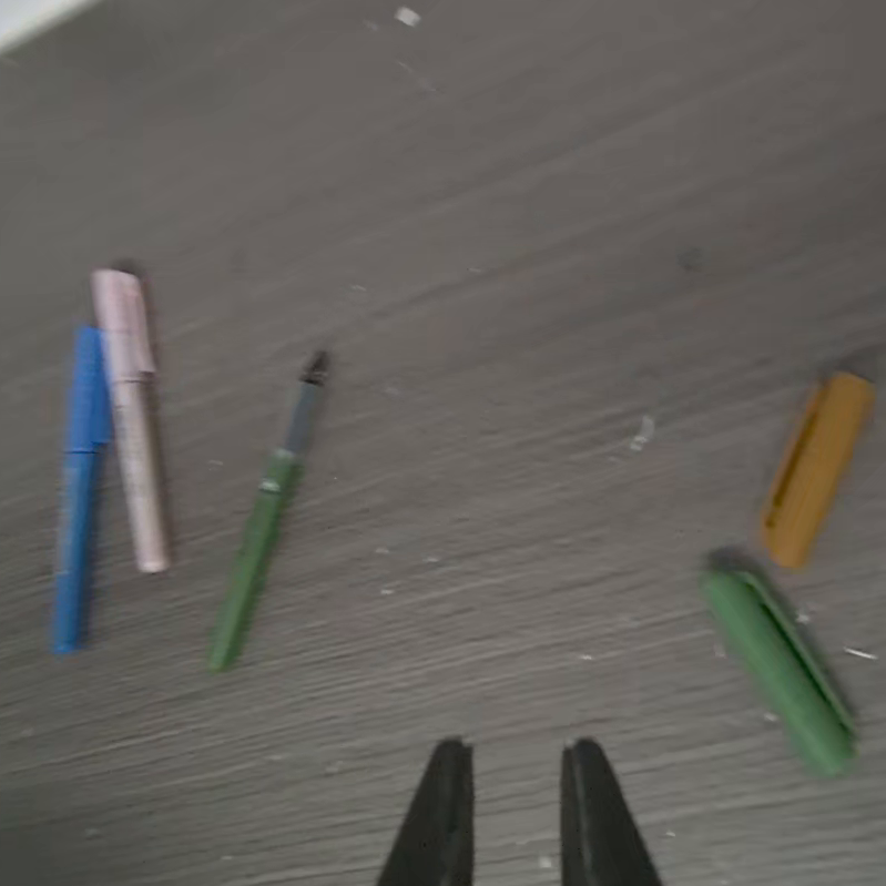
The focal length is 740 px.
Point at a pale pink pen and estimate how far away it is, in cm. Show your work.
Location: (121, 308)
Opposite edges: (114, 269), (159, 571)
Size in the image = √((159 - 114)² + (571 - 269)²) = 305 px
Physical size ≈ 13.9 cm
Distance from the camera = focal length × physical size / size in the image = 740 × 13.9 / 305 = 33.7 cm
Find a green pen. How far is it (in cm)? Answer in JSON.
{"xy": [284, 466], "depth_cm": 30.2}
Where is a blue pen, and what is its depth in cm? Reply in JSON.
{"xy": [92, 401], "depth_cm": 35.2}
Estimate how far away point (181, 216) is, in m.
0.373
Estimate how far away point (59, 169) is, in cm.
42.0
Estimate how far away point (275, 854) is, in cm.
27.2
